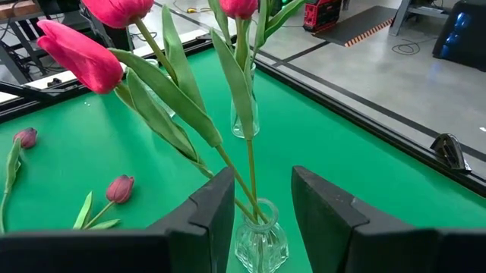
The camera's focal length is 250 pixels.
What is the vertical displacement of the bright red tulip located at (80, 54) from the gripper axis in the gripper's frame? Up: 50 mm.
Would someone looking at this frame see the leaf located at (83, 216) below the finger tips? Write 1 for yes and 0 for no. 1.
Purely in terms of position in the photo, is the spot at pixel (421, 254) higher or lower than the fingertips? Lower.
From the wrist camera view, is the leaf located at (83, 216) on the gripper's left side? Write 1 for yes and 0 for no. 1
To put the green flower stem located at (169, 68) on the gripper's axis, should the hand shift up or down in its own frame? Up.
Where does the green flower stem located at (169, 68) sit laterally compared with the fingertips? Left: 60 mm.
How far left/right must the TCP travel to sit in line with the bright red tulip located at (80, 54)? Left: 98 mm.
